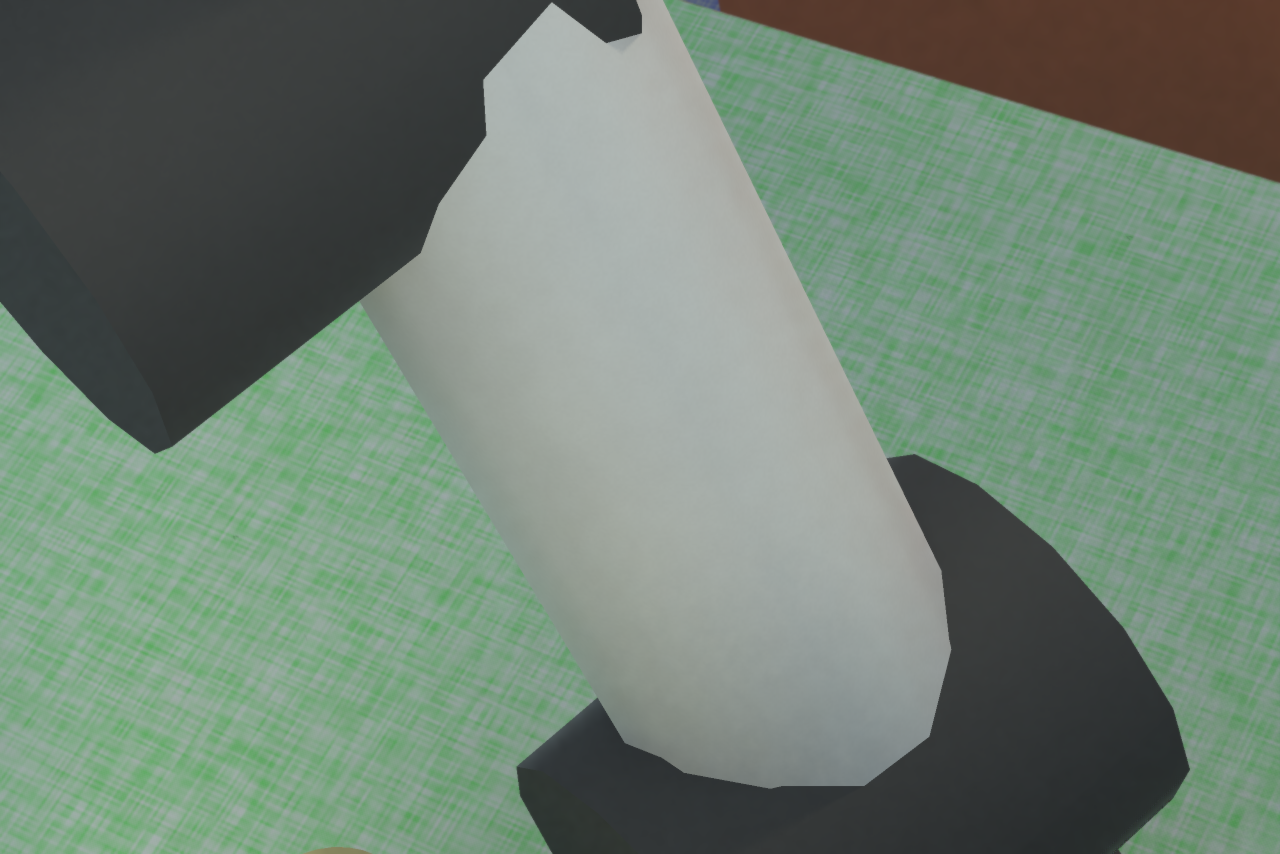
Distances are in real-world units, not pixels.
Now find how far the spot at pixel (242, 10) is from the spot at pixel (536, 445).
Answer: About 10 centimeters
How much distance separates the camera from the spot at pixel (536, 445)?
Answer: About 49 centimeters
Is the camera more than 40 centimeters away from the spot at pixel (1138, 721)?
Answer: Yes
